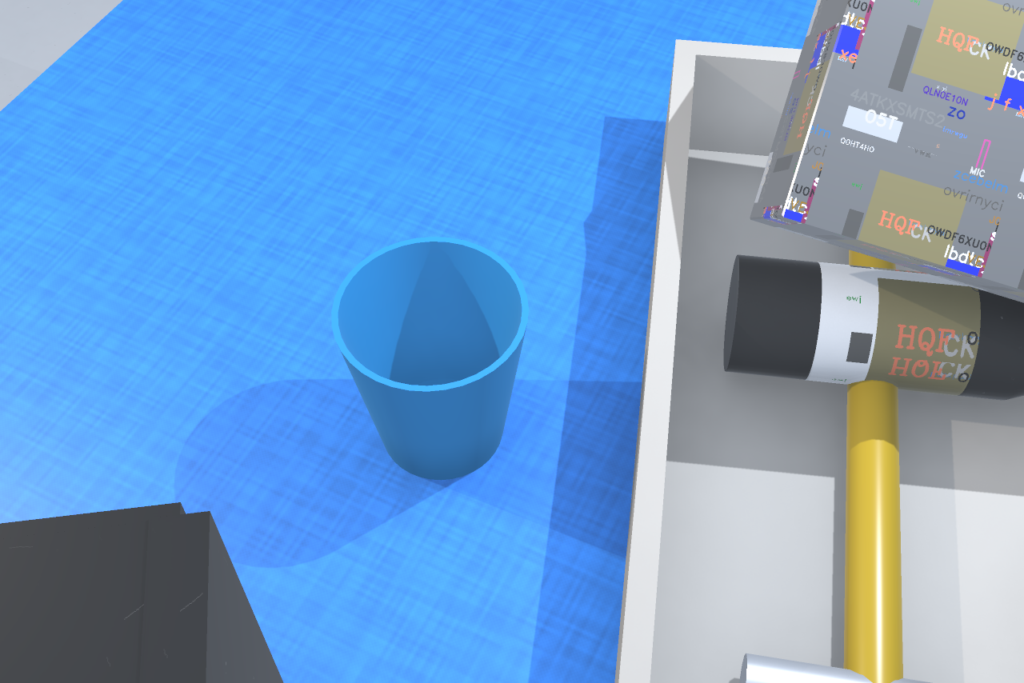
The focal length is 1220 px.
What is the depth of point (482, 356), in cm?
61.1
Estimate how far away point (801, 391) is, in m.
0.63
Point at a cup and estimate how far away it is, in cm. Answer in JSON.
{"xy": [434, 340], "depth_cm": 61.4}
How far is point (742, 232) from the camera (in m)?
0.69
